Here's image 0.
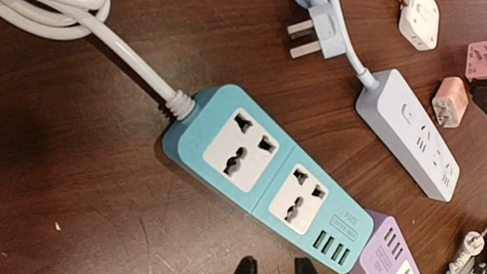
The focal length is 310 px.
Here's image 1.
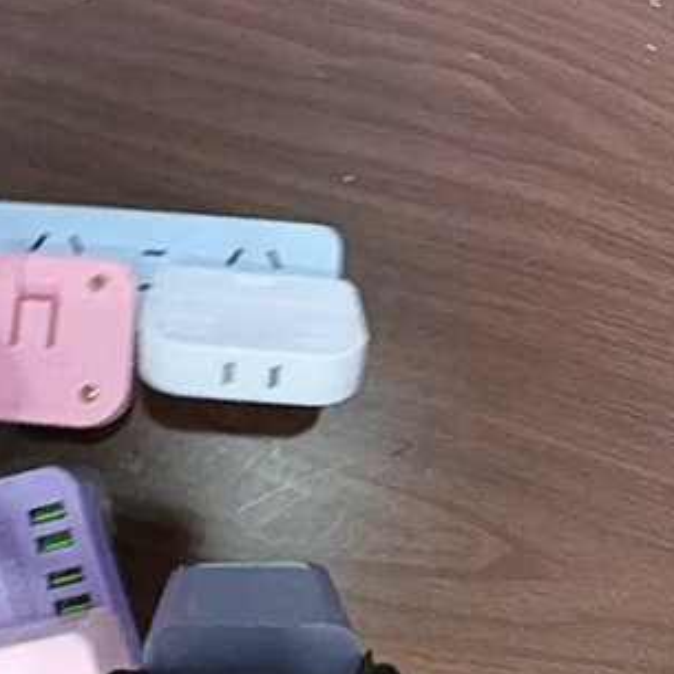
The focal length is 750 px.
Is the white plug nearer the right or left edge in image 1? Left
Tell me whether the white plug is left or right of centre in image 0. Right
